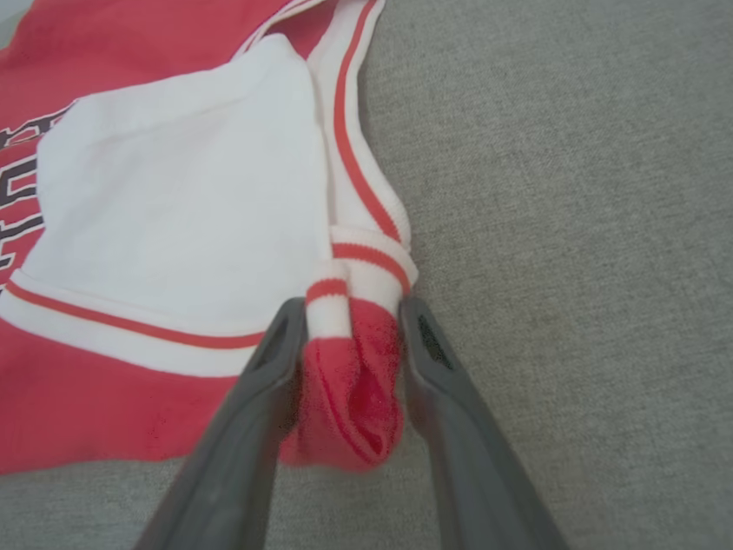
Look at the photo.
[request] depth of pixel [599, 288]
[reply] 10.8 centimetres, roughly.
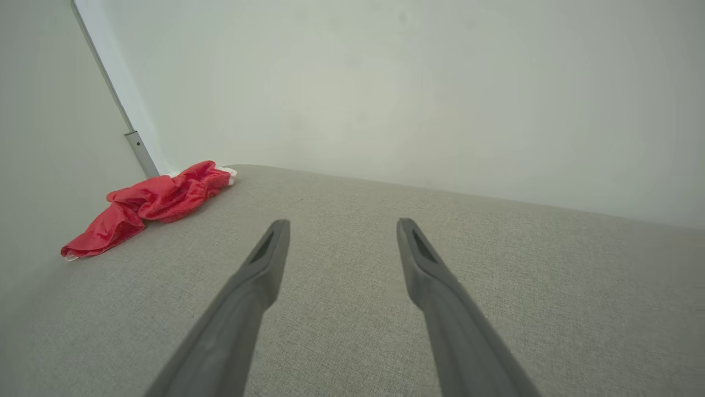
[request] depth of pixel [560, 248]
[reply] 26.6 centimetres, roughly.
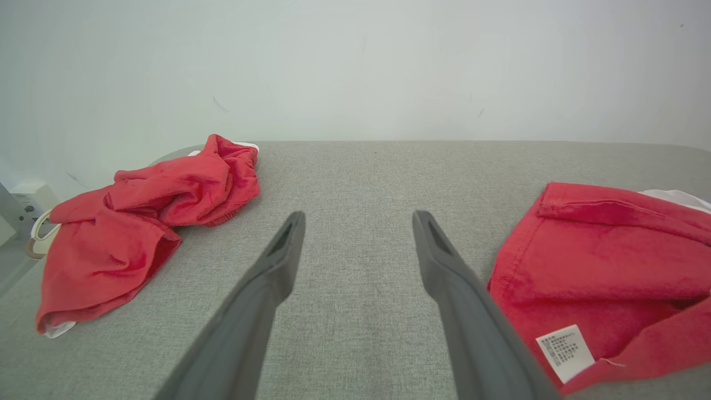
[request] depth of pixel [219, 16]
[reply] 48.0 centimetres, roughly.
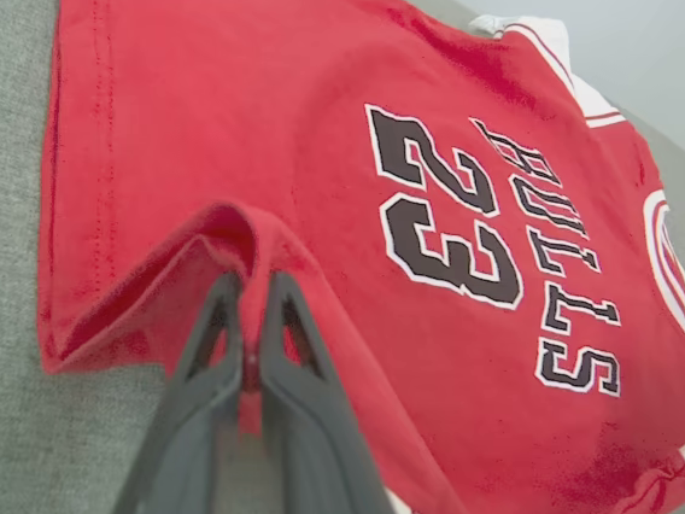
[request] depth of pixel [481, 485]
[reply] 22.7 centimetres, roughly.
